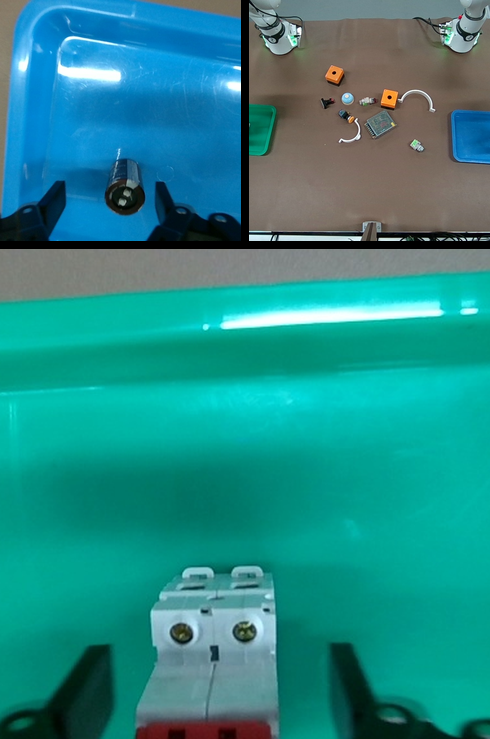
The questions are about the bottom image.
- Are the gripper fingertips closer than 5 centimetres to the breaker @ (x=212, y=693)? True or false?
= true
